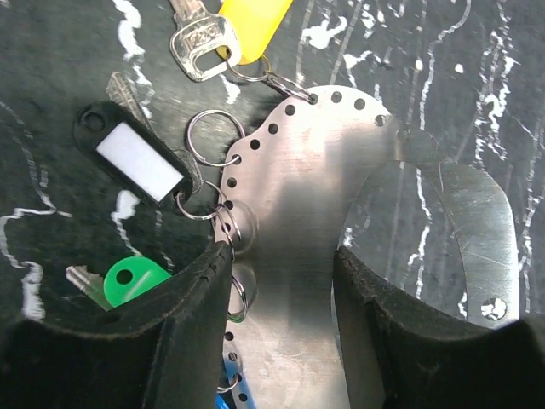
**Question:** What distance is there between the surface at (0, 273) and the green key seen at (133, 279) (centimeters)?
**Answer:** 5 cm.

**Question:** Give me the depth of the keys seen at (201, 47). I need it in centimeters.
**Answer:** 14 cm.

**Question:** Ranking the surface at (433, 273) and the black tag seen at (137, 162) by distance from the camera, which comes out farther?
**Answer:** The surface at (433, 273).

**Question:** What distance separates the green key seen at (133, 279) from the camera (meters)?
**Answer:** 0.14 m.

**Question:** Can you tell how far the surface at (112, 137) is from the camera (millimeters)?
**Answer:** 136 mm.

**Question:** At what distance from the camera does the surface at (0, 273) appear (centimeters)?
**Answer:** 13 cm.

